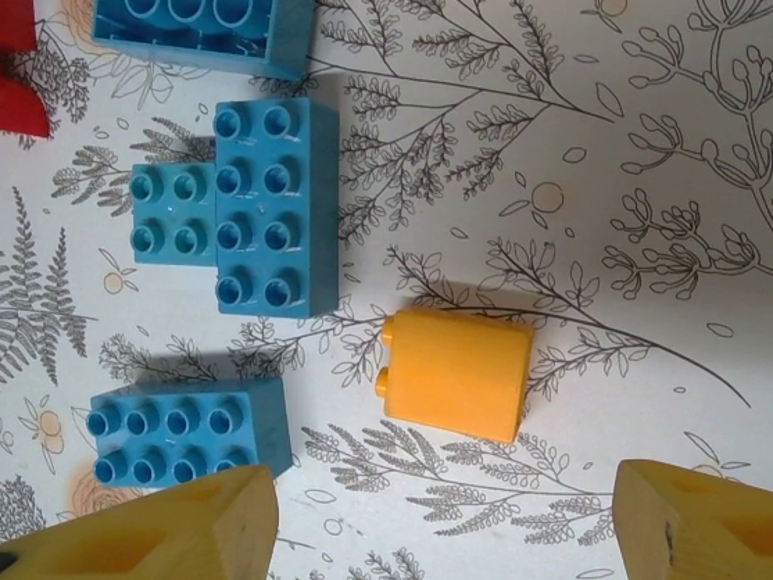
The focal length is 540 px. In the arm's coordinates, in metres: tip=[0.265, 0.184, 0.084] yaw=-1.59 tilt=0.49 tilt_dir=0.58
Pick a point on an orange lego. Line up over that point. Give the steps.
Orange lego: at (454, 375)
Going straight down, the gripper lands at: (502, 404)
Error right in the image: about -0.013 m
Error up in the image: about 0.007 m
Image right, in the arm's axes = (cos(yaw), sin(yaw)) = (cos(-1.59), sin(-1.59)) = (-0.019, -1.000)
Image up, in the arm's axes = (-sin(yaw), cos(yaw)) = (1.000, -0.019)
Move = error right * image right + error up * image up = -0.013 * (-0.019, -1.000) + 0.007 * (1.000, -0.019) = (0.007, 0.013) m
New position = tip + move = (0.265, 0.184) + (0.007, 0.013) = (0.272, 0.197) m
Distance to move = sqrt(0.007^2 + 0.013^2) = 0.015 m
Lined up to begin with (within 0.02 m)? 0.015 < 0.02, so yes
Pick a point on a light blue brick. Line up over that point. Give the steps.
Light blue brick: at (164, 435)
Going straight down, the gripper lands at: (502, 404)
Error right in the image: about -0.110 m
Error up in the image: about -0.016 m
Image right, in the arm's axes = (cos(yaw), sin(yaw)) = (cos(-1.59), sin(-1.59)) = (-0.019, -1.000)
Image up, in the arm's axes = (-sin(yaw), cos(yaw)) = (1.000, -0.019)
Move = error right * image right + error up * image up = -0.110 * (-0.019, -1.000) + (-0.016) * (1.000, -0.019) = (-0.014, 0.110) m
New position = tip + move = (0.265, 0.184) + (-0.014, 0.110) = (0.251, 0.294) m
Distance to move = sqrt((-0.014)^2 + 0.110^2) = 0.111 m
Lined up to begin with (within 0.02 m)? 0.111 >= 0.02, so no
